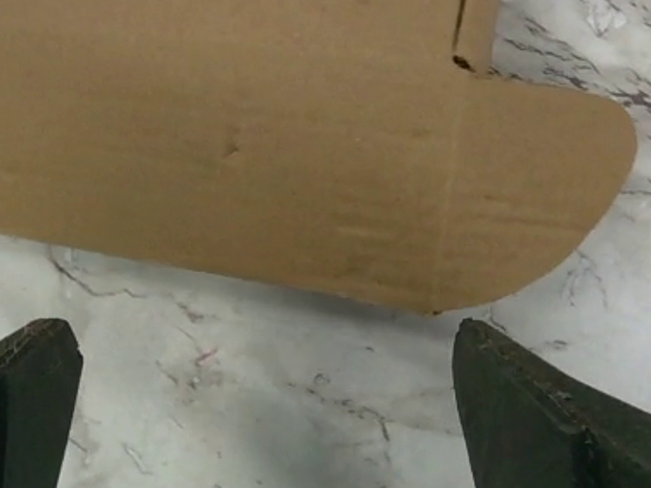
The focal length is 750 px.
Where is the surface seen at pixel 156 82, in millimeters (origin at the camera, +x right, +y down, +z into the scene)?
(-36, -34, 157)

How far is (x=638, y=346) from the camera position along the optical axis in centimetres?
18.2

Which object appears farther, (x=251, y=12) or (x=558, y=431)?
(x=251, y=12)

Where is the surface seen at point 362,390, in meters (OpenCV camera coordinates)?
(0.009, 0.038, 0.195)

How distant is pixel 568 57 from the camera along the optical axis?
187 millimetres

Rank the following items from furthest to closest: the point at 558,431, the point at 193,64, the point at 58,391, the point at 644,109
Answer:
the point at 644,109
the point at 193,64
the point at 58,391
the point at 558,431

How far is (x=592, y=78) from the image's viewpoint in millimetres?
186

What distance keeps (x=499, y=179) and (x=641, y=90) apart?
0.06 metres

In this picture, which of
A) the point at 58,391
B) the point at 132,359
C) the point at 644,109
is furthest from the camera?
the point at 132,359

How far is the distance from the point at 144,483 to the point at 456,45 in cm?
14.4

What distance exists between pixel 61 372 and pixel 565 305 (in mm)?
118

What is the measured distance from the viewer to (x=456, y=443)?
0.624ft

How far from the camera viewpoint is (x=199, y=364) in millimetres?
205

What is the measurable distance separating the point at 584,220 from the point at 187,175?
81 mm

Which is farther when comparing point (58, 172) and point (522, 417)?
point (58, 172)

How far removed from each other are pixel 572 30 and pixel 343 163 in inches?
3.06

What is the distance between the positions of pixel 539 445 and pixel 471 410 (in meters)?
0.04

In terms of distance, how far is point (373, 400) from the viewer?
19.5 centimetres

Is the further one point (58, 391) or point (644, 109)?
point (644, 109)

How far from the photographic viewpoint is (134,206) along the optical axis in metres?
0.16

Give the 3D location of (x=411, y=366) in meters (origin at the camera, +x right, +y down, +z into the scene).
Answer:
(0.022, 0.031, 0.193)

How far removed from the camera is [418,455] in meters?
0.19

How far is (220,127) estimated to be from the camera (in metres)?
0.15
